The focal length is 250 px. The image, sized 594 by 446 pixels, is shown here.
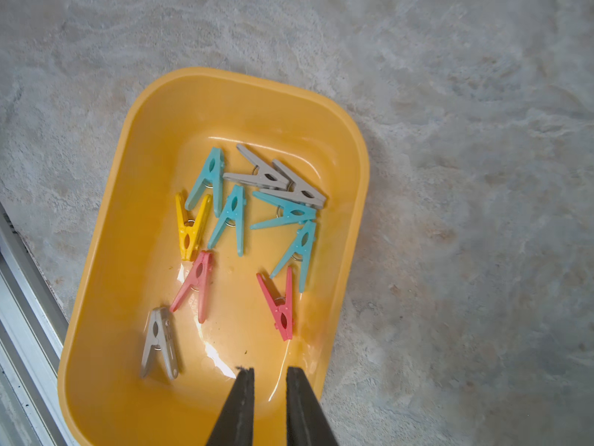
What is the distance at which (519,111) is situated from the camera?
246 mm

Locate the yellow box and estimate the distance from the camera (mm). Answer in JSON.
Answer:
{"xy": [233, 107], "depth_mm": 190}

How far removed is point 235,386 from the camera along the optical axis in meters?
0.079

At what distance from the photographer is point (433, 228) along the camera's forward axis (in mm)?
231

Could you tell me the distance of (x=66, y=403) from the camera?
0.136 m

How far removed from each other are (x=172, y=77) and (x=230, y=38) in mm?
110

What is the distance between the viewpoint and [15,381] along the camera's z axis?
191 mm

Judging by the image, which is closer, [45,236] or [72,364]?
[72,364]

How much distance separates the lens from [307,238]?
212 mm

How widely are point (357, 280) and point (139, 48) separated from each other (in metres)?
0.291

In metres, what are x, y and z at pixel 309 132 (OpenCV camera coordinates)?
(0.008, -0.063, 0.195)

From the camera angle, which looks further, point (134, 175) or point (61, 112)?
point (61, 112)

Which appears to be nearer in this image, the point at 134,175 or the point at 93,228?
the point at 134,175

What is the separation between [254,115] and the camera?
7.61 inches

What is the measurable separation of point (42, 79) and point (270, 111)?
0.787 ft

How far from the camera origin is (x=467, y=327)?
0.223 metres

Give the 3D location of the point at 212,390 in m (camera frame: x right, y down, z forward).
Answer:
(-0.072, 0.132, 0.200)

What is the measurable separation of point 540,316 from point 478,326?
50 mm
